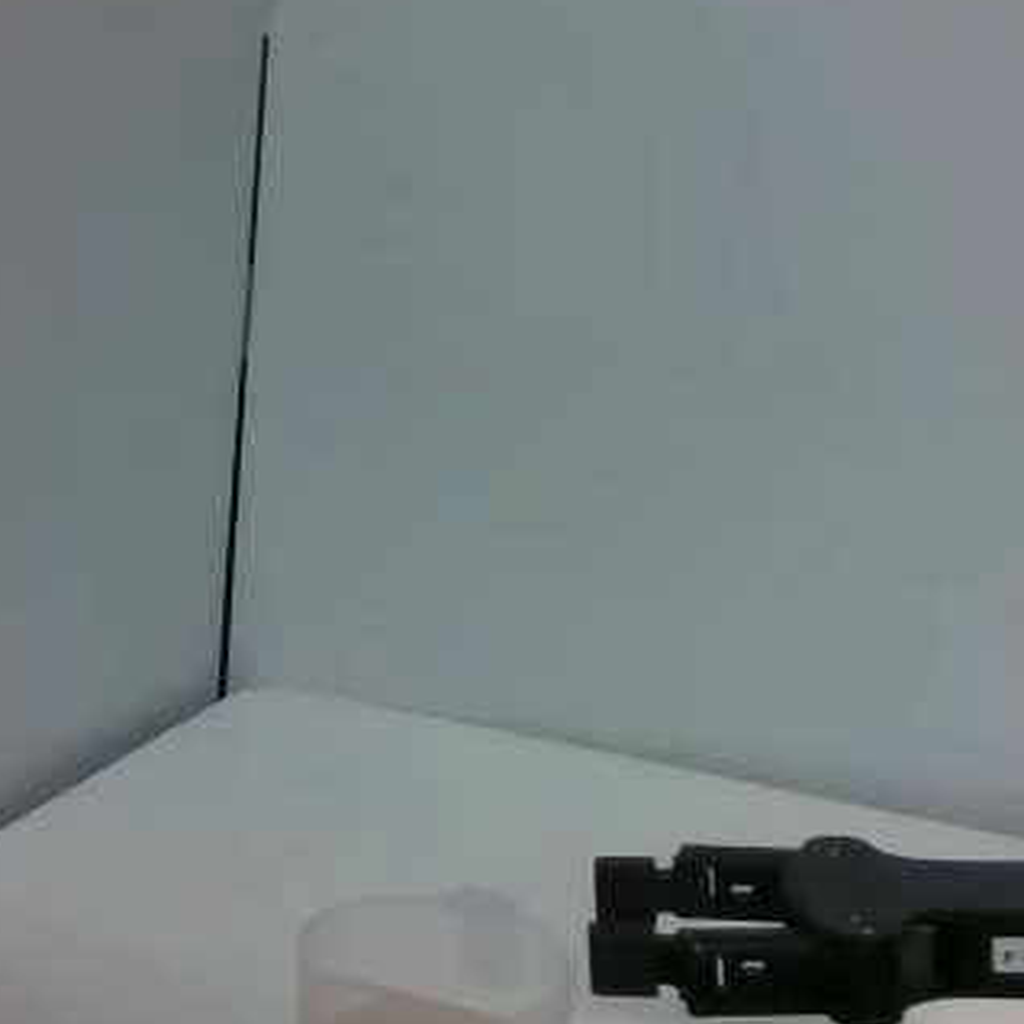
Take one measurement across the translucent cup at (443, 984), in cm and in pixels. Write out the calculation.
Actual span ≈ 7.0 cm
Endpoints: (299, 954), (567, 1010)
Apparent span = √((567 - 299)² + (1010 - 954)²) = 274 px
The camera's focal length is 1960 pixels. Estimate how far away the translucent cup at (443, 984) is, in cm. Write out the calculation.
Distance = focal length · actual span / apparent span = 1960 · 7.0 / 274 = 50.1 cm
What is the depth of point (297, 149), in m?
0.895
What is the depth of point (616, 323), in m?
0.856
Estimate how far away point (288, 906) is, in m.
0.707
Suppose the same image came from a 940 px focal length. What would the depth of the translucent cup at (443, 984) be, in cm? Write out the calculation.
Distance = focal length · actual span / apparent span = 940 · 7.0 / 274 = 24.0 cm
